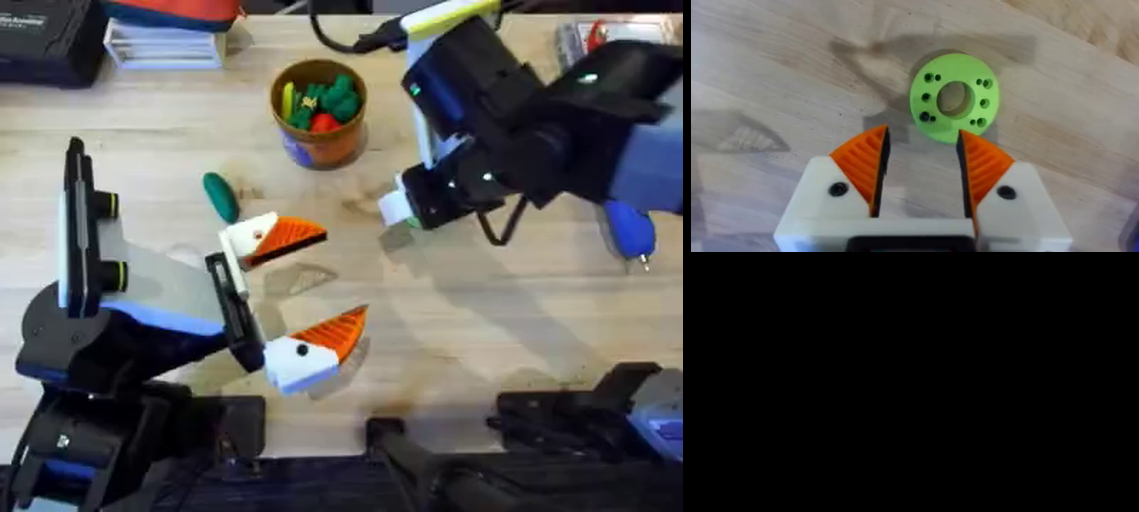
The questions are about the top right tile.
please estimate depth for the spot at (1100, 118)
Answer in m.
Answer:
That's 0.286 m.
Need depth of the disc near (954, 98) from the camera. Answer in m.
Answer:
Estimated at 0.268 m.
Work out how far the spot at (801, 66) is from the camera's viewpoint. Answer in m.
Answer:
Around 0.255 m.
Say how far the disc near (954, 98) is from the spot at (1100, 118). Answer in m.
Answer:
Straight line: 0.168 m.
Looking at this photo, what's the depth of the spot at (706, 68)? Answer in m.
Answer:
About 0.250 m from the camera.
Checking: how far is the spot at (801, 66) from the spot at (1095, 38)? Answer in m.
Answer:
approx 0.304 m
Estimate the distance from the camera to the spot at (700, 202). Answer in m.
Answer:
Close to 0.275 m.
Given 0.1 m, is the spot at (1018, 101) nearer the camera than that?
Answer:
no
